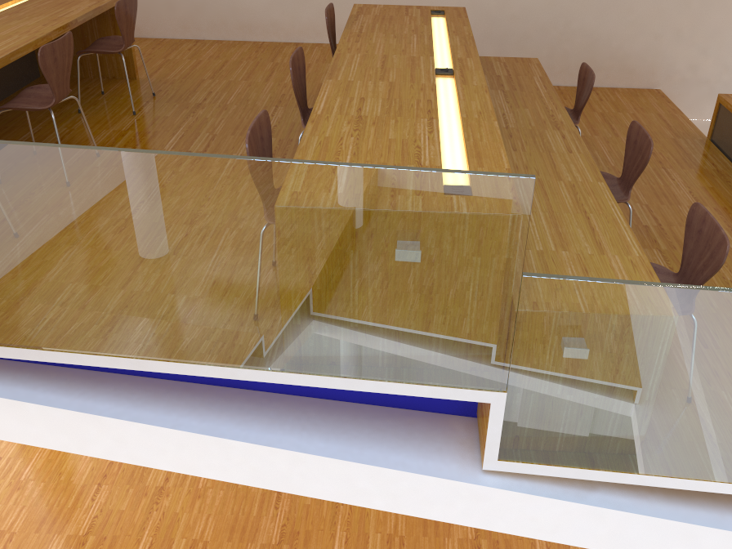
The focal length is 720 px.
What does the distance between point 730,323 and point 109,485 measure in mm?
4944

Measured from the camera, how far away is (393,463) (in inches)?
102

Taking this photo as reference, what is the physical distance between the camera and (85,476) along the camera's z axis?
19.0 feet

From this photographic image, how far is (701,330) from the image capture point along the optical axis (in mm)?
2178

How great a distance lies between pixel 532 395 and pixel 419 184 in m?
0.84

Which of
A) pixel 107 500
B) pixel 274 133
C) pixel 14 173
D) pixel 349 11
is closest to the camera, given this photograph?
pixel 14 173

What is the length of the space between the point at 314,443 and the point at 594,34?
16.6 ft

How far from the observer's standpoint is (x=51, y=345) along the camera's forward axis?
2574 mm

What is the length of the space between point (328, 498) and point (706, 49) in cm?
554

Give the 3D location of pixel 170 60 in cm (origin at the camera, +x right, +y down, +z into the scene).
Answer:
(-158, -174, 593)

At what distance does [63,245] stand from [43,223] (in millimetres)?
89

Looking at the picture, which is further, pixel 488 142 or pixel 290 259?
pixel 488 142

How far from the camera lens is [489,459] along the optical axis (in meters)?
2.56

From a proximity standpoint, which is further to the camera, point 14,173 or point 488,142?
point 488,142

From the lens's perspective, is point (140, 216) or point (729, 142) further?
point (729, 142)

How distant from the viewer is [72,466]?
231 inches

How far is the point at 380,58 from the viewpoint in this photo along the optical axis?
3731mm

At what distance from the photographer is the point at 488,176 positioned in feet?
6.64

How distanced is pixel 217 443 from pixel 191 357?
1.16 ft

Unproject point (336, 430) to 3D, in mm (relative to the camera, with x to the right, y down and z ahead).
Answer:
(-111, 585, 2710)

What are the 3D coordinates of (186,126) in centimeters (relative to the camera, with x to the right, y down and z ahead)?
(-112, -93, 459)

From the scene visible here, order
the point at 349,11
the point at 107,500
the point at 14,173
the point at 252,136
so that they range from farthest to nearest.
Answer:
the point at 349,11, the point at 107,500, the point at 252,136, the point at 14,173

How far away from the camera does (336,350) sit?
241cm
